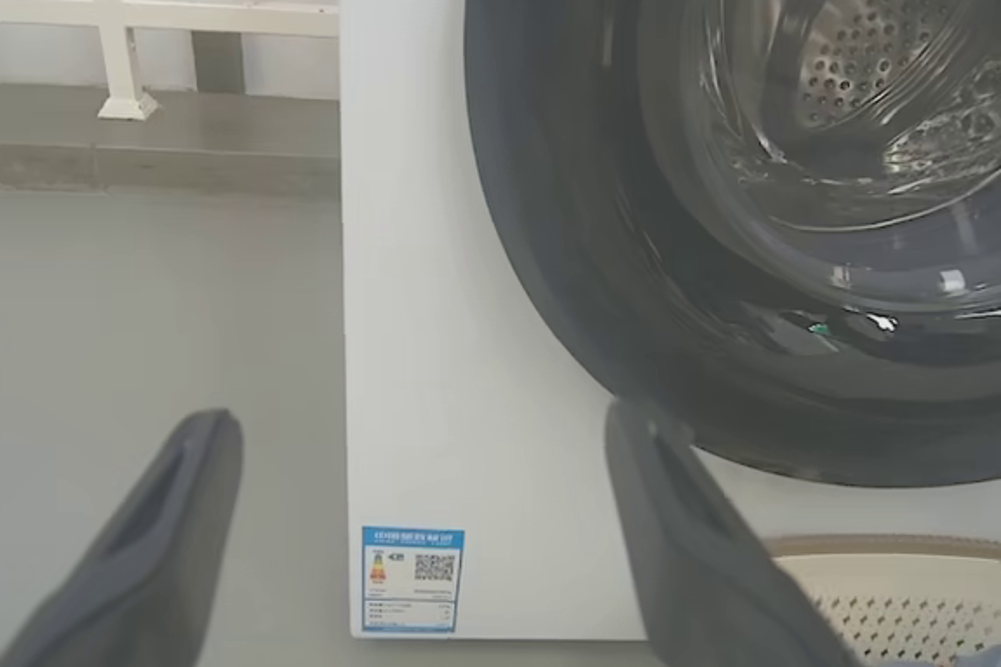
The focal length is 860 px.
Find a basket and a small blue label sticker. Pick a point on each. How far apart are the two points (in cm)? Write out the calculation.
Basket: at (923, 599), depth ≈ 58.3 cm
Small blue label sticker: at (413, 556), depth ≈ 56.1 cm
Difference in the image plane ≈ 35.1 cm
Depth difference = 58.3 - 56.1 = 2.2 cm
Distance = √(difference in the image plane² + depth difference²) = √(35.1² + 2.2²) = 35.2 cm
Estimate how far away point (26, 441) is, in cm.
79.9
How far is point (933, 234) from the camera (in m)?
0.486
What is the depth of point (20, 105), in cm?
130.1
